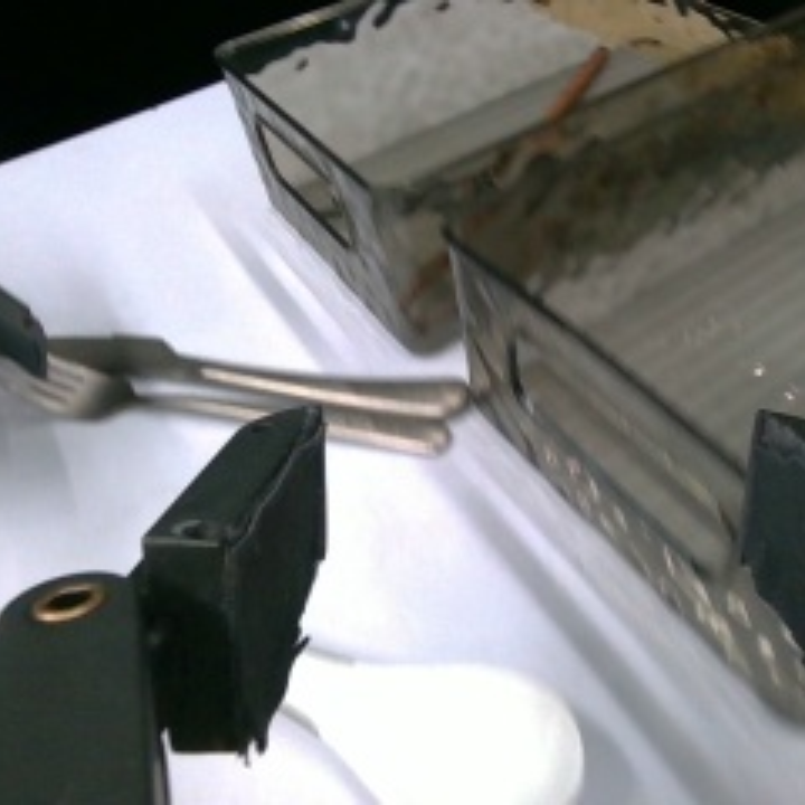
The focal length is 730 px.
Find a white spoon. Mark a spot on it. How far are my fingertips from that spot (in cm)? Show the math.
Where the fingertips would meet: pixel (519, 445), depth ≈ 11.2 cm
White spoon: pixel (451, 732), depth ≈ 18.1 cm
Forward = object depth - fingertip depth = 18.1 - 11.2 = 6.9 cm
Right of the fingertips ≈ -1.2 cm
Down from the fingertips ≈ 7.6 cm
Total distance = √(forward² + right² + down²) = √(6.9² + (-1.2)² + 7.6²) = 10.3 cm
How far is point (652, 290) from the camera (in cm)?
29.7
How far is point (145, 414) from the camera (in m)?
0.286
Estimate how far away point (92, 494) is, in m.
0.262
